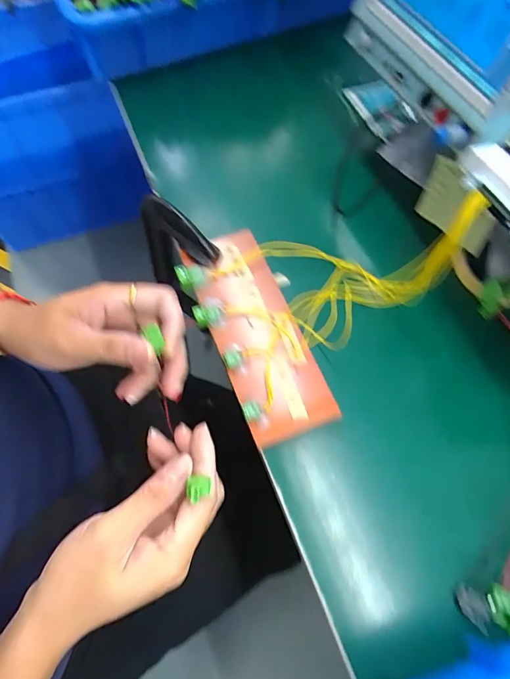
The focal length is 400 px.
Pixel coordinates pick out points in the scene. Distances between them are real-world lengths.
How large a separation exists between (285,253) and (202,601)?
39.3 cm

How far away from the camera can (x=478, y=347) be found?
0.374m

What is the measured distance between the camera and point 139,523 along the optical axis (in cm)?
24.4

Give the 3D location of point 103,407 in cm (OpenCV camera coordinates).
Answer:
(-17.2, 7.7, 45.3)

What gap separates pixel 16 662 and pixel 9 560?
0.224 ft

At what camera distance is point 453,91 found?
1.168 feet

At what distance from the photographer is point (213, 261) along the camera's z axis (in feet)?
1.227

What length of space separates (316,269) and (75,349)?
0.731ft

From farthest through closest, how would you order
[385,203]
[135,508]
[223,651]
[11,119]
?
[11,119], [223,651], [385,203], [135,508]

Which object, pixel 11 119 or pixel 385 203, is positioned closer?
pixel 385 203

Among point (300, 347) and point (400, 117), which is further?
point (400, 117)

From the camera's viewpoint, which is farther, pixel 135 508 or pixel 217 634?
pixel 217 634

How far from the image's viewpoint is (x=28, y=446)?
323 millimetres

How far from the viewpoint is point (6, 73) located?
3.313 feet

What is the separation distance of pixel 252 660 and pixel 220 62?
39.48 inches

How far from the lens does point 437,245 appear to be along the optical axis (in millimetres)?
300

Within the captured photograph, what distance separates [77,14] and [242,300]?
1.218 feet

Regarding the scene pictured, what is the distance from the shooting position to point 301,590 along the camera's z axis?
2.563 ft

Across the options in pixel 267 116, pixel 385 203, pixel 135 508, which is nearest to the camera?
pixel 135 508

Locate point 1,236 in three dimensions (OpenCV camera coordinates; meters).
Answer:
(-0.749, -0.304, 1.180)

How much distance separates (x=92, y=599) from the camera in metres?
0.232

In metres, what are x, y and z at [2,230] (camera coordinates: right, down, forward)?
(-0.735, -0.318, 1.160)

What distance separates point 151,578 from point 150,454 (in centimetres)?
8.2
